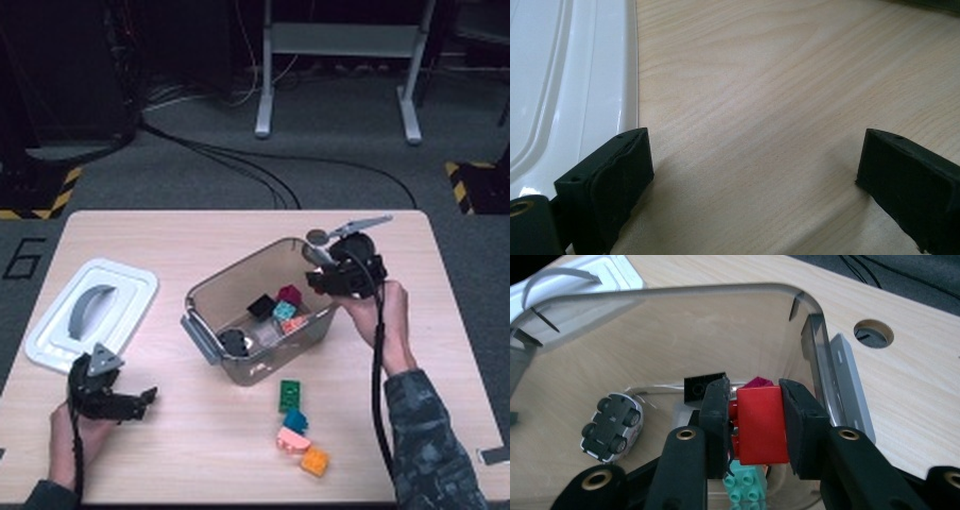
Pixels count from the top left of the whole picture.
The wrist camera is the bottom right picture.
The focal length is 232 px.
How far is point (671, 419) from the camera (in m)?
0.267
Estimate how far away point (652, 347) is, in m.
0.321
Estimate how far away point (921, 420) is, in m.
0.245
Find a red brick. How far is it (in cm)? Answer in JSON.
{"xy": [763, 424], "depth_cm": 9.6}
